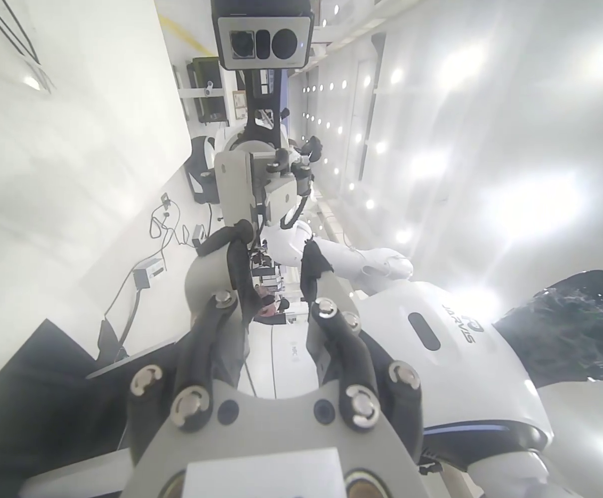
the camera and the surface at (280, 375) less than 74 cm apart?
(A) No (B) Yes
B
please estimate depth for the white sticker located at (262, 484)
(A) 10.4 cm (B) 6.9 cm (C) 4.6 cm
C
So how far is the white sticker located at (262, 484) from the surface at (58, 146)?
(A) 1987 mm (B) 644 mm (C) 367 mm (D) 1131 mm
C
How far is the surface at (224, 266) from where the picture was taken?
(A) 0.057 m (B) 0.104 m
B
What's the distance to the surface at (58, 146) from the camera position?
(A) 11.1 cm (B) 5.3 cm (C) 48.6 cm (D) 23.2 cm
D
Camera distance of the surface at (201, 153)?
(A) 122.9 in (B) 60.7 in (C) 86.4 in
C
